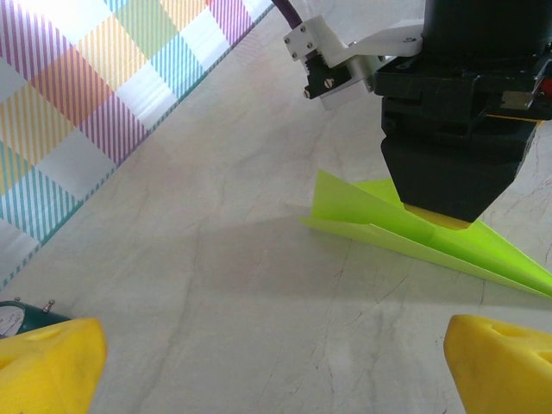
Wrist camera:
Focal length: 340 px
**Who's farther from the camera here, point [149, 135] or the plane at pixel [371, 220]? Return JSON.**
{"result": "point [149, 135]"}

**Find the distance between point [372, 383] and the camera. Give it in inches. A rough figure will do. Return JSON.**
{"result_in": 9}

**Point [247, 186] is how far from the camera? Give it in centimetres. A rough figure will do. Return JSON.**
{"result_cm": 39}

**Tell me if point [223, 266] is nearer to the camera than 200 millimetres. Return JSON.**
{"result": false}

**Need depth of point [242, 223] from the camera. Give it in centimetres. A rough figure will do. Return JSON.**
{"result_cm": 36}

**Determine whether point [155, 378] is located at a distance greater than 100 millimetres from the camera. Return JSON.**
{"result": true}

